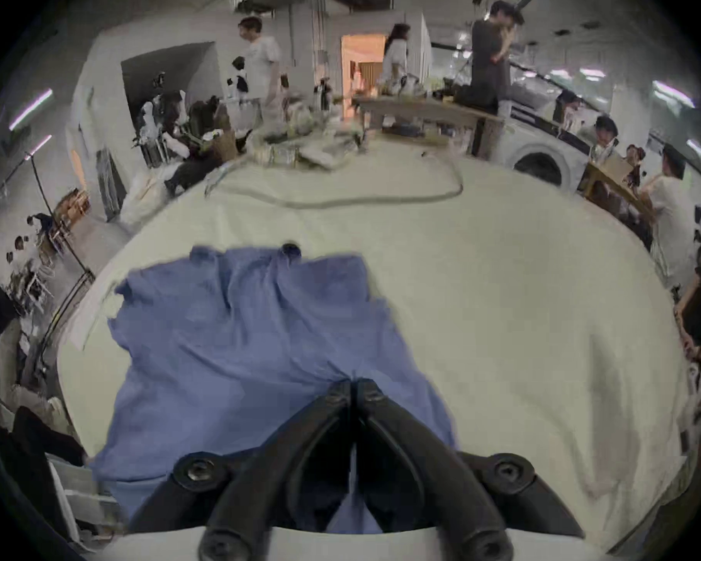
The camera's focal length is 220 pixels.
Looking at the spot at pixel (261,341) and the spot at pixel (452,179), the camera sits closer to the spot at pixel (261,341).
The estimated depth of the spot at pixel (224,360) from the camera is 17.9 centimeters.
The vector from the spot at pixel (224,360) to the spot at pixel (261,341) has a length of 4.2 centimeters.
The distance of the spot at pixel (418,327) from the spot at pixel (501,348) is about 9.8 centimeters.
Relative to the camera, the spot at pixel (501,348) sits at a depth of 19.4 centimeters.
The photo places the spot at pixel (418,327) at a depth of 21.5 centimeters.
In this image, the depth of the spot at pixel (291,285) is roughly 23.3 centimeters.
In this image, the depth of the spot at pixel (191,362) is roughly 17.6 centimeters.
